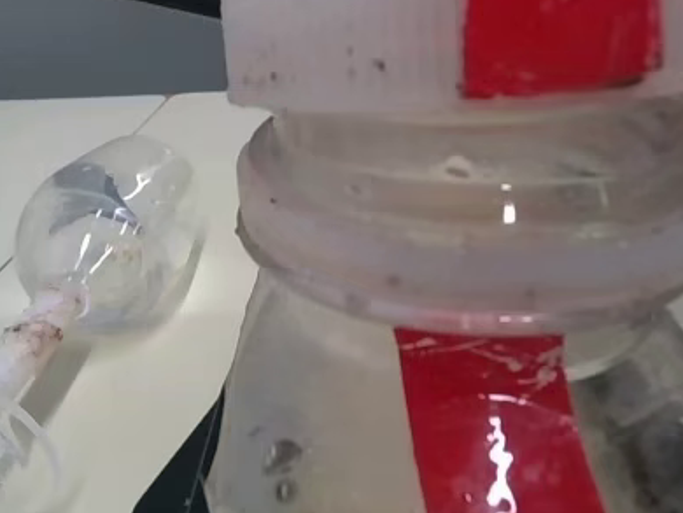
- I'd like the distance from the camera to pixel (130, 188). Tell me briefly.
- Pixel (130, 188) is at a depth of 0.298 metres.
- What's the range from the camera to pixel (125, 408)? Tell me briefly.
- From where the picture was taken, pixel (125, 408) is about 0.264 metres away.
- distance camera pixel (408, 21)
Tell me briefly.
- The camera sees pixel (408, 21) at a depth of 0.062 metres.
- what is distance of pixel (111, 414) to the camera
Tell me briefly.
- Pixel (111, 414) lies at roughly 0.262 metres from the camera.
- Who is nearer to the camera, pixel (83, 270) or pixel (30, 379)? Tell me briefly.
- For pixel (83, 270) versus pixel (30, 379), closer to the camera is pixel (30, 379).
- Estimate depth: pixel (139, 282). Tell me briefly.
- The distance from the camera to pixel (139, 282) is 0.303 metres.
